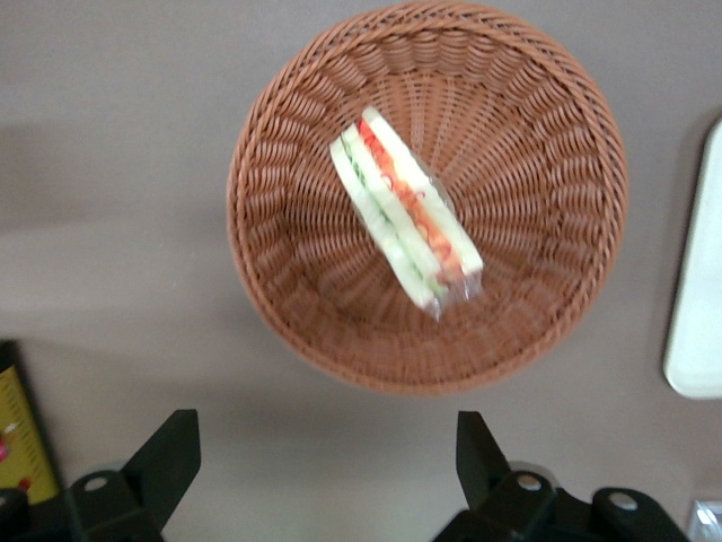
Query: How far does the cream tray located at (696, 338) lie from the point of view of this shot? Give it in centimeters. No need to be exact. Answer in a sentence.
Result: In camera coordinates, the cream tray located at (696, 338) has a depth of 41 cm.
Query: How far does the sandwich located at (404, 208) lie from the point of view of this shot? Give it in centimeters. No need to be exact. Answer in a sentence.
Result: In camera coordinates, the sandwich located at (404, 208) has a depth of 28 cm.
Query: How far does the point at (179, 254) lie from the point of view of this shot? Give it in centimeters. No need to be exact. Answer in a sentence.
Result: In camera coordinates, the point at (179, 254) has a depth of 39 cm.
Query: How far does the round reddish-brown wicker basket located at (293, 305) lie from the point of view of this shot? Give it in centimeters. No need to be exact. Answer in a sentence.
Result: In camera coordinates, the round reddish-brown wicker basket located at (293, 305) has a depth of 37 cm.
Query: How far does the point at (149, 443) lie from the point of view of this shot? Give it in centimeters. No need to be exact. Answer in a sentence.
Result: In camera coordinates, the point at (149, 443) has a depth of 12 cm.
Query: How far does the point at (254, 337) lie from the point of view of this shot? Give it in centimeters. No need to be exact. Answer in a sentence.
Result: In camera coordinates, the point at (254, 337) has a depth of 42 cm.
